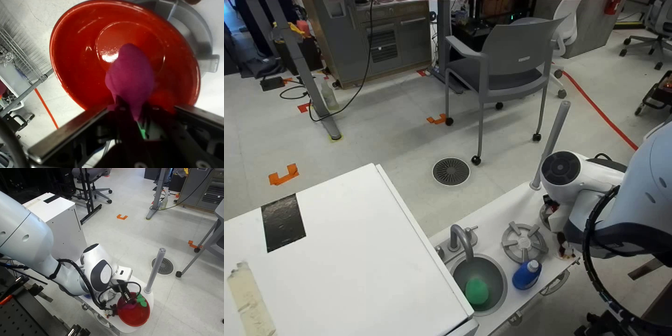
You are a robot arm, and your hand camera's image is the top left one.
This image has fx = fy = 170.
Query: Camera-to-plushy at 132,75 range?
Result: 14.1 centimeters
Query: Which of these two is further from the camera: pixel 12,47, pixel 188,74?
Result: pixel 12,47
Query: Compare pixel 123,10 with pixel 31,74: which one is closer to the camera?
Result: pixel 123,10
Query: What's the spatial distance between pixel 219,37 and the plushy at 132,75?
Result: 11.6 centimeters
